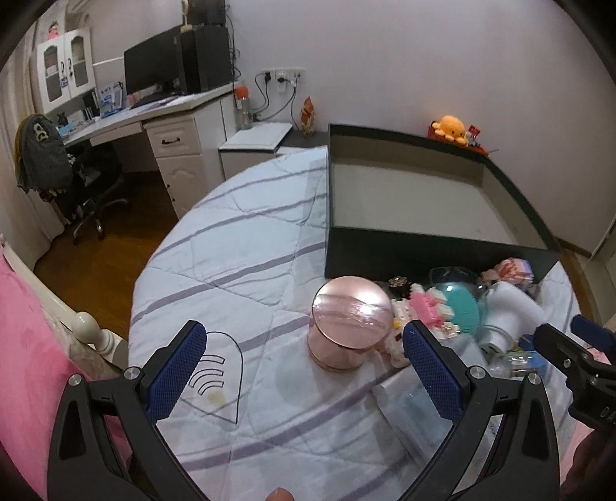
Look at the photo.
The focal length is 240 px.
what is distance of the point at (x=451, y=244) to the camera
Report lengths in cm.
~15.4 centimetres

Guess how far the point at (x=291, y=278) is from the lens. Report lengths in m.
~0.191 metres

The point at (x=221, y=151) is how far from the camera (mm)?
~1049 millimetres

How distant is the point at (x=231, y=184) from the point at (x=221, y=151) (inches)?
~36.1 inches

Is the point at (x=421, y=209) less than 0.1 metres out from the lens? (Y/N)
N

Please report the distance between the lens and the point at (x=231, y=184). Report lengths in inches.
~11.4 inches

